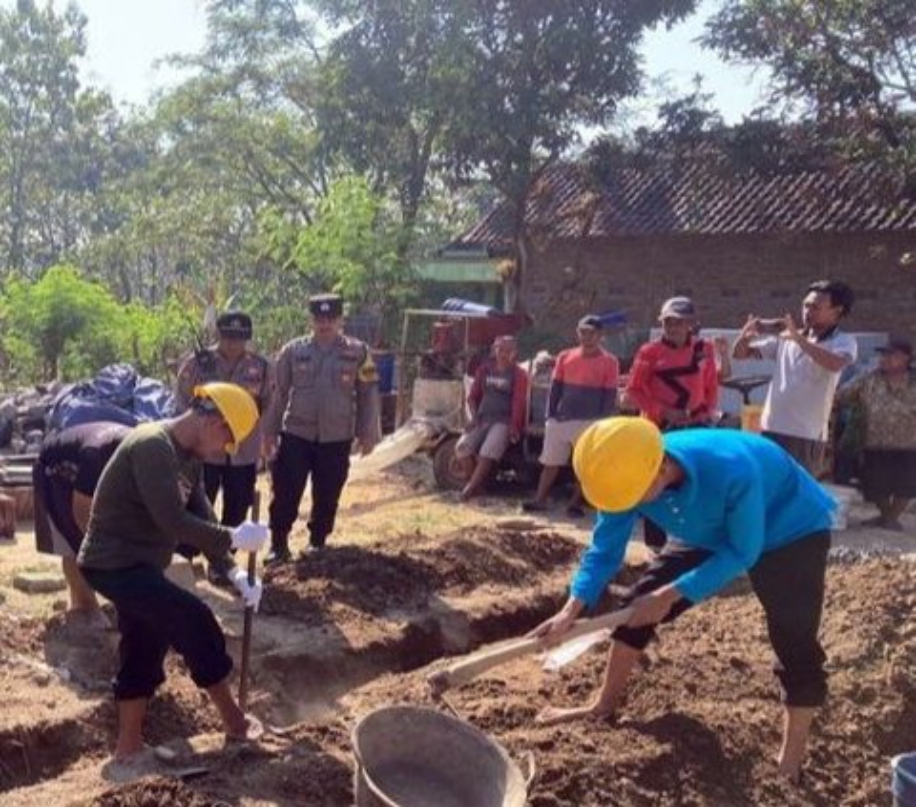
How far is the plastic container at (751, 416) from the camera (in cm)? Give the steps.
Opposite edges: (752, 403), (752, 432)
True span ≈ 24.5 cm
Span in the image = 432 - 403 = 29 px
Focal length ≈ 1210 px
Depth = focal length · true span / span in the image = 1210 · 24.5 / 29 = 1022.2 cm
